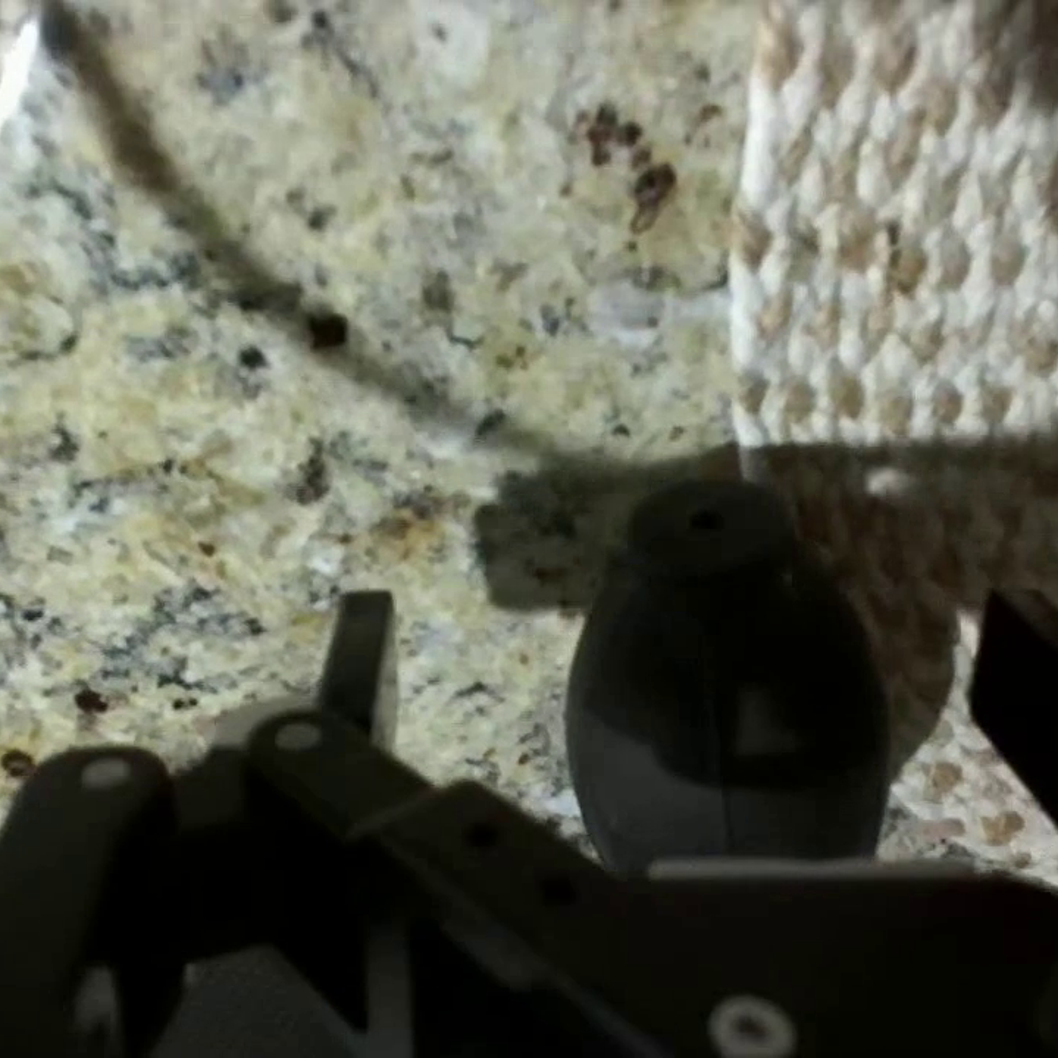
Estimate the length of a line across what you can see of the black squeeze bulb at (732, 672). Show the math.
True span ≈ 4.6 cm
Edges: (569, 679), (874, 666)
Span in pixels = √((874 − 569)² + (679 − 666)²) = 305 px
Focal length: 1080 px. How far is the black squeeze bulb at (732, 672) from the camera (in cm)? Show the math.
Depth = focal length × true span ÷ span in pixels = 1080 × 4.6 ÷ 305 = 16.3 cm
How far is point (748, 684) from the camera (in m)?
0.152
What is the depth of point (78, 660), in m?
0.188
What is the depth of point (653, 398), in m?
0.176
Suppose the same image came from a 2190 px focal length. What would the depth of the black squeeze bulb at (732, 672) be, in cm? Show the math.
Depth = focal length × true span ÷ span in pixels = 2190 × 4.6 ÷ 305 = 33.0 cm
